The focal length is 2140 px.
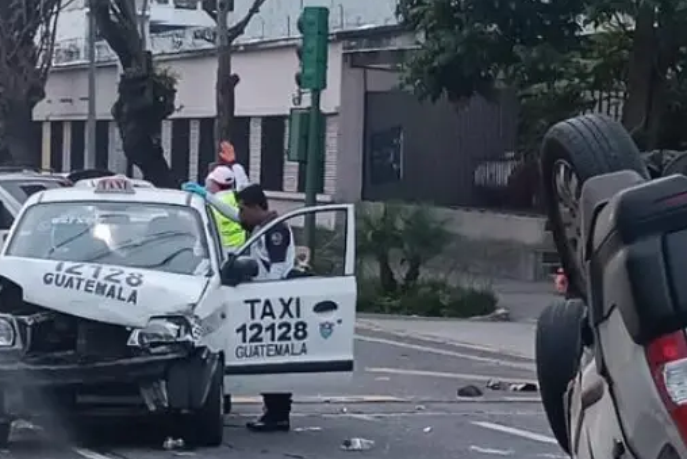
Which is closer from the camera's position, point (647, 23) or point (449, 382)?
point (449, 382)

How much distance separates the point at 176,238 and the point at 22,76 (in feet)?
144

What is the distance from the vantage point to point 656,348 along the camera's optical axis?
721 cm

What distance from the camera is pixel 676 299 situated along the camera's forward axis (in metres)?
7.13

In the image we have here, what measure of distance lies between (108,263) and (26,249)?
2.44 ft

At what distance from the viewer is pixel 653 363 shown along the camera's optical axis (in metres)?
7.24

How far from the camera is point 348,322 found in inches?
584

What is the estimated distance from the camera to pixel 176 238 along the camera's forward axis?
580 inches

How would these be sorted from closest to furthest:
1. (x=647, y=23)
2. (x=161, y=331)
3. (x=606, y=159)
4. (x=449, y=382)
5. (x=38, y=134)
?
(x=606, y=159) → (x=161, y=331) → (x=449, y=382) → (x=647, y=23) → (x=38, y=134)

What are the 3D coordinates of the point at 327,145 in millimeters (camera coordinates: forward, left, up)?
(43847, 320, 1708)

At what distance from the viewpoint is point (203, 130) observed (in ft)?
177

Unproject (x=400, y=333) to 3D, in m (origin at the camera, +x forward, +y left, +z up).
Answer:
(26.50, -0.71, -1.29)

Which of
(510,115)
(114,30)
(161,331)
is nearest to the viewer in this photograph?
(161,331)

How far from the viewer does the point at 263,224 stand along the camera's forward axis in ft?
53.0

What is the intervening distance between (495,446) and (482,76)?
15063 mm

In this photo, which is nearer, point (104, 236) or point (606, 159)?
point (606, 159)

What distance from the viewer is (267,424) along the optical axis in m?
15.2

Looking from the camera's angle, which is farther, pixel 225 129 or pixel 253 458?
pixel 225 129

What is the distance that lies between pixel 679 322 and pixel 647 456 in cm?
67

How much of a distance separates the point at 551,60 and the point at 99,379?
15.6m

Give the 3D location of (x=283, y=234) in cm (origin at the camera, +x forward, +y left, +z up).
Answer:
(1533, 43, -4)

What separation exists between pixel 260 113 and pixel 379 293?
1971 cm

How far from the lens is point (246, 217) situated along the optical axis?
16374 millimetres
